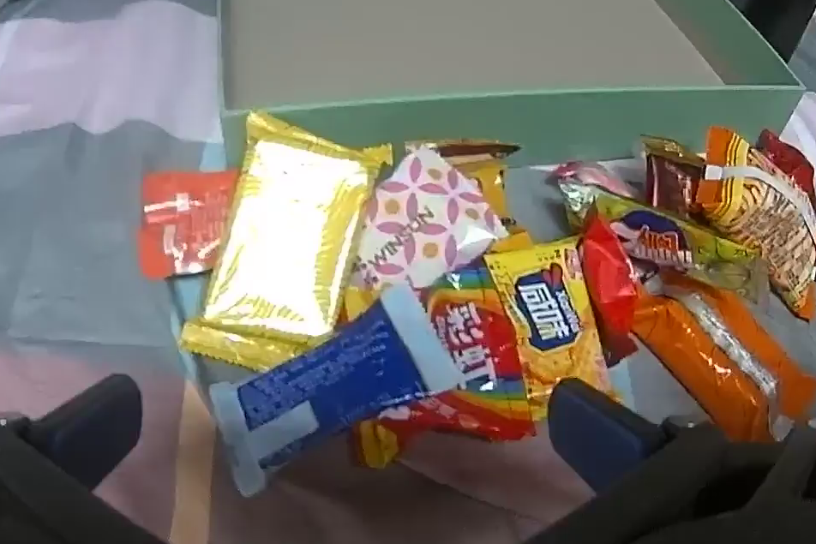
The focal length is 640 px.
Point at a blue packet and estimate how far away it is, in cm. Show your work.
Position in the image: (389, 359)
Endpoints: (223, 441), (434, 332)
Size in pixels = √((434 − 223)² + (441 − 332)²) = 237 px
Real size ≈ 9.8 cm
Distance = focal length × real size ÷ size in pixels = 640 × 9.8 ÷ 237 = 26.5 cm
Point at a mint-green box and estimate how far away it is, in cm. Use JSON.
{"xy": [566, 38], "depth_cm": 45.3}
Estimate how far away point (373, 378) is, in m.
0.244
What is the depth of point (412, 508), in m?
0.239
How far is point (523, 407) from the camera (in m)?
0.244
